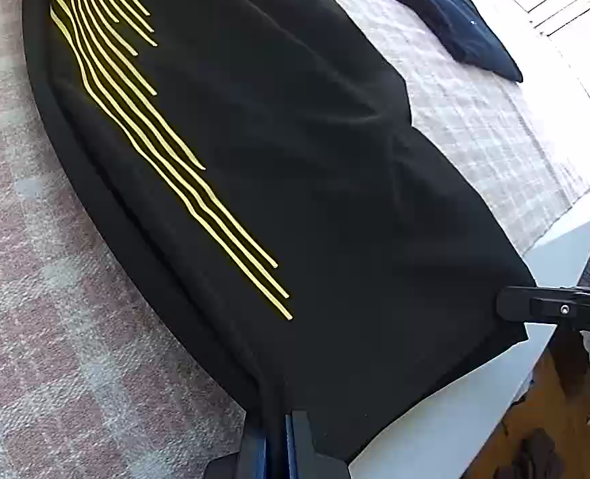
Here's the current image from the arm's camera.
**Question:** which is nearer, point (557, 438) or point (418, 51)
**Answer:** point (418, 51)

**Question:** which is nearer, point (30, 249) or point (322, 27)
**Answer:** point (30, 249)

**Question:** which is nearer, point (474, 169) or point (198, 47)
**Answer:** point (198, 47)

